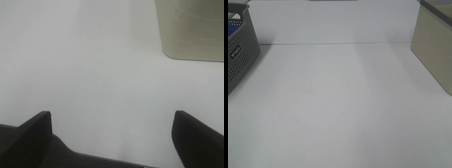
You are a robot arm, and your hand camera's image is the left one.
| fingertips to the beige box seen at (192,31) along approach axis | 25.4 cm |
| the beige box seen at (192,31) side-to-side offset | Right: 16.4 cm |
